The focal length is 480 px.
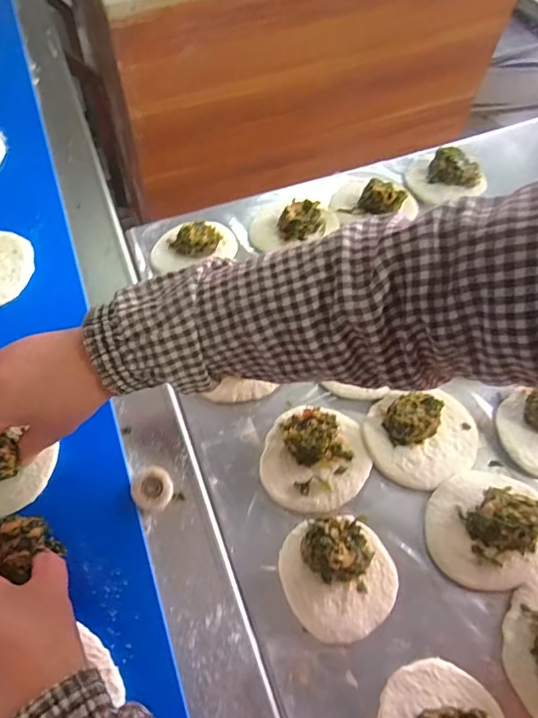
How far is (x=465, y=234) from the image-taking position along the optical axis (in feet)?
0.79

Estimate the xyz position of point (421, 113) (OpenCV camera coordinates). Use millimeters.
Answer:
(374, -619, 1256)

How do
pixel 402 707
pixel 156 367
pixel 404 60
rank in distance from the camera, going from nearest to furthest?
pixel 156 367 < pixel 402 707 < pixel 404 60

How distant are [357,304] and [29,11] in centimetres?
82.3

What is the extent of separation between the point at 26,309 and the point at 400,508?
38.2 centimetres

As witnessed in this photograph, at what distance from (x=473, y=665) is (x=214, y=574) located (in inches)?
7.54

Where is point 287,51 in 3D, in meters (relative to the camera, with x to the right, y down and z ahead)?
(0.031, -0.620, 0.975)

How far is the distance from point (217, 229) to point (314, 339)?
12.17 inches

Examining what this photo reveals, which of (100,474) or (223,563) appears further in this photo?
(100,474)

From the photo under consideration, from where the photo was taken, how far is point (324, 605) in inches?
14.07

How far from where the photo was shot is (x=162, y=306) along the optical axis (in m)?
0.29

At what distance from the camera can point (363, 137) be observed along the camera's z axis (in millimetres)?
1224

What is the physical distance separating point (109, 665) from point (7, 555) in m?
0.09

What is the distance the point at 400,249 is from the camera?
25.0 centimetres

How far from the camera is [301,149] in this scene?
1.16 meters

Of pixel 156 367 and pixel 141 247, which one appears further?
pixel 141 247

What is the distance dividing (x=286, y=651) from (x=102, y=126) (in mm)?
1467

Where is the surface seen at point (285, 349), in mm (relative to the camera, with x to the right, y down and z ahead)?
(8, -6, 290)

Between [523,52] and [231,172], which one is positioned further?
[523,52]

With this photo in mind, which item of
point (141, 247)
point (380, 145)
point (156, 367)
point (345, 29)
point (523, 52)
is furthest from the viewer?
point (523, 52)

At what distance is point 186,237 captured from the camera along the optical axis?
513 mm

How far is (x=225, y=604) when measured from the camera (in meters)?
0.33

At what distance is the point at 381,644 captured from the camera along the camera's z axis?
1.155ft
